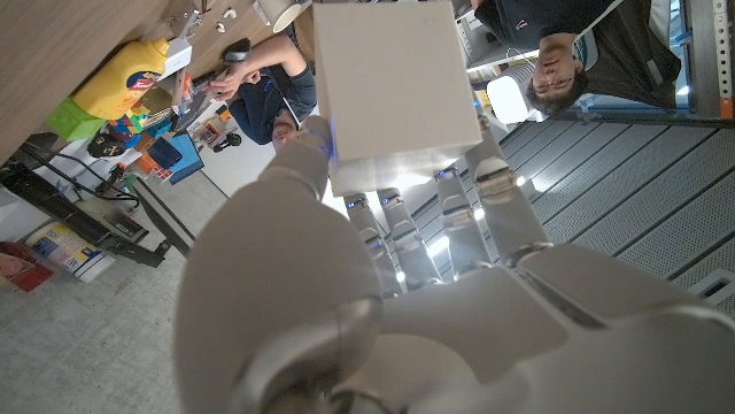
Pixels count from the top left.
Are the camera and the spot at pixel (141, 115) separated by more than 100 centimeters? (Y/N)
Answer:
N
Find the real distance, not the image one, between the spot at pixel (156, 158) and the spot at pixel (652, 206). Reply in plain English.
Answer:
In the real scene, the spot at pixel (156, 158) and the spot at pixel (652, 206) are separated by 224.1 centimeters, point to point.
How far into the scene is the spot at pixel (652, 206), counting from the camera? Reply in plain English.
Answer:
Measured from the camera, the spot at pixel (652, 206) is 128.1 centimeters away.
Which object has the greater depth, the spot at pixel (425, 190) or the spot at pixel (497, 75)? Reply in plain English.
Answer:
Between the spot at pixel (425, 190) and the spot at pixel (497, 75), the object deeper in the scene is the spot at pixel (425, 190).
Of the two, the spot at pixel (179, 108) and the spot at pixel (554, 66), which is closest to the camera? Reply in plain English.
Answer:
From the camera's viewpoint, the closer of the spot at pixel (179, 108) and the spot at pixel (554, 66) is the spot at pixel (179, 108).
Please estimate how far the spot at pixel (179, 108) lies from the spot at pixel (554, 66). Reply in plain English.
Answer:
In the real scene, the spot at pixel (179, 108) and the spot at pixel (554, 66) are separated by 137.6 centimeters, point to point.
